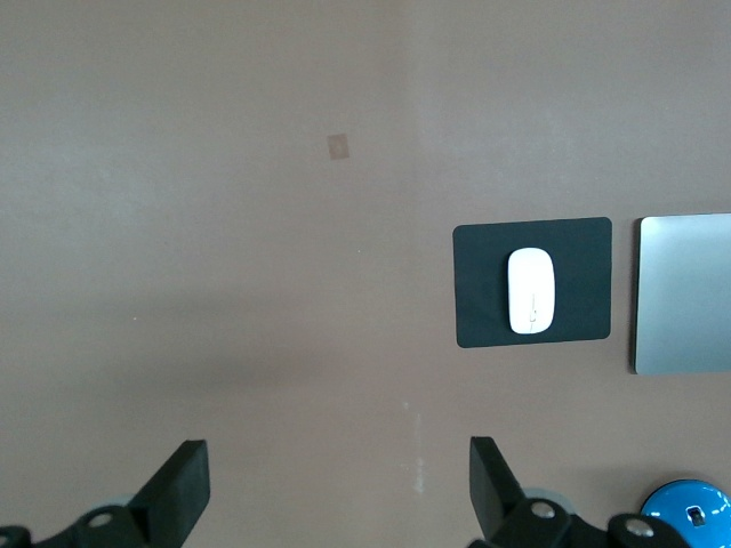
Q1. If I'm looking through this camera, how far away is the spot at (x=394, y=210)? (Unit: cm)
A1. 56.2 cm

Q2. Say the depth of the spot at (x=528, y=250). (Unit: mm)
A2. 567 mm

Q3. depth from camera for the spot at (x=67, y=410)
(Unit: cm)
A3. 59.2 cm

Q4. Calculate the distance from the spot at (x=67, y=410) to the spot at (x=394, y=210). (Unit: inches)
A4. 20.2 in

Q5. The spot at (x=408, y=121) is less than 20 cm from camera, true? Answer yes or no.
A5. no

